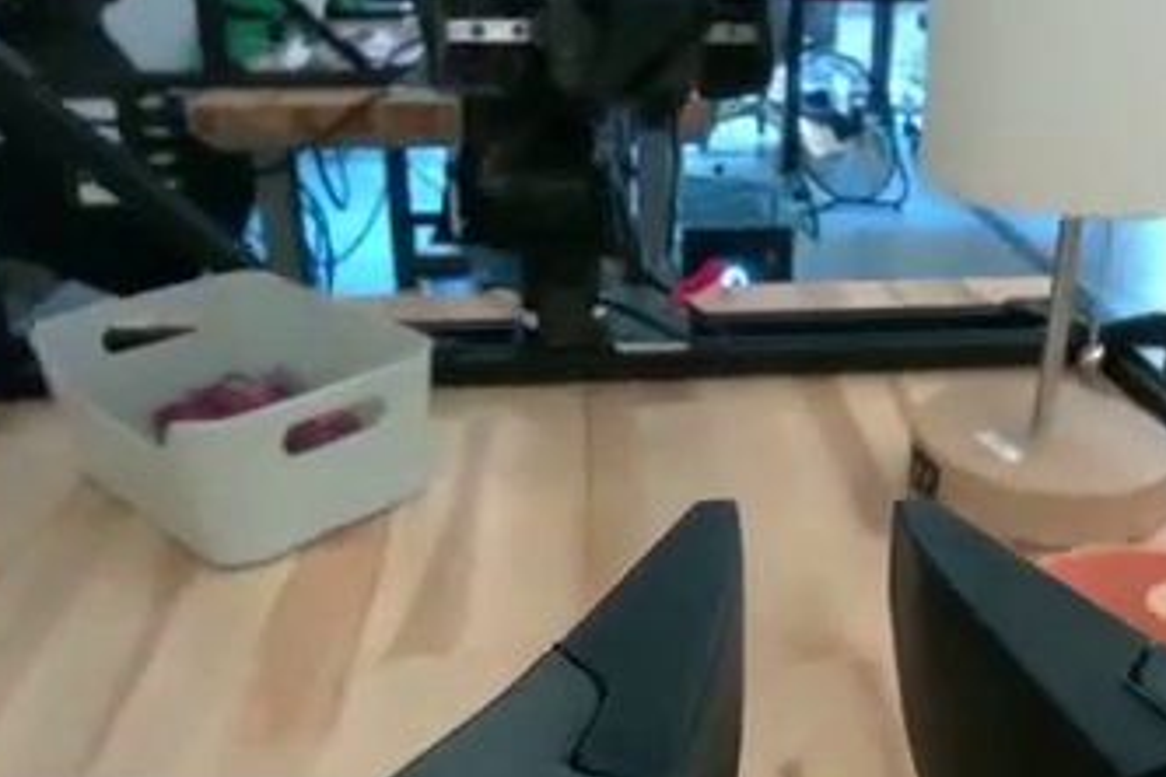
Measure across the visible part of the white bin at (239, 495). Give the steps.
Real size ~ 19.5 cm
Edges: (77, 456), (428, 374)
Size in the image = sqrt((428 - 77)**2 + (456 - 374)**2) = 360 px
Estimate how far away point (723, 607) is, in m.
0.08
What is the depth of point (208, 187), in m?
1.78
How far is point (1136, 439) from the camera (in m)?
0.61
